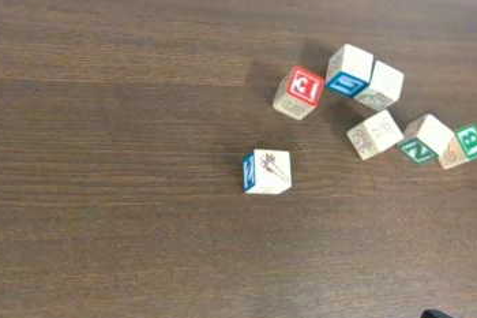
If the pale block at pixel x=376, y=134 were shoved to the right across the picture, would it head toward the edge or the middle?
The edge
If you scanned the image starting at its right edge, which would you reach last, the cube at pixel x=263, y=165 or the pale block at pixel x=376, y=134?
The cube
